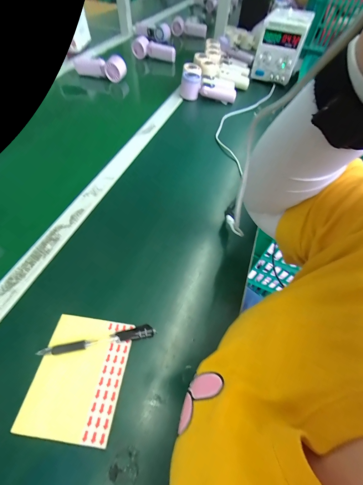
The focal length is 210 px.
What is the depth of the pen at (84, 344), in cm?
26.6
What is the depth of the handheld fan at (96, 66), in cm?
70.5
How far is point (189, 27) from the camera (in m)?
1.064
